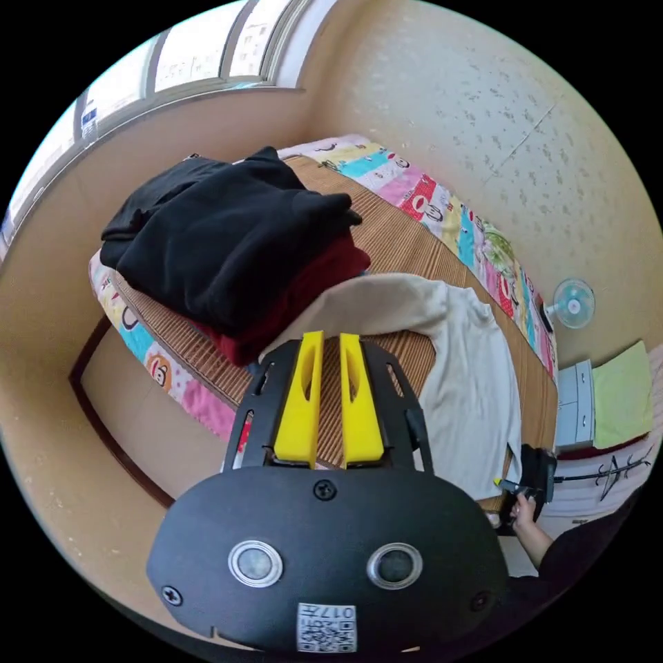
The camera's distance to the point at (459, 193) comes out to 963 millimeters.
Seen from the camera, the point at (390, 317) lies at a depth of 409 millimeters.
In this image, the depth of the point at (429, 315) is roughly 452 millimeters.
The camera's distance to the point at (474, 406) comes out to 442 millimeters.
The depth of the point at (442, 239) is 683 millimeters.
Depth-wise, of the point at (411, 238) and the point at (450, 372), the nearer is the point at (450, 372).
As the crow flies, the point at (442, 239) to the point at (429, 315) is 475 millimeters.
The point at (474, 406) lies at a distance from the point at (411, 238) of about 569 millimeters.
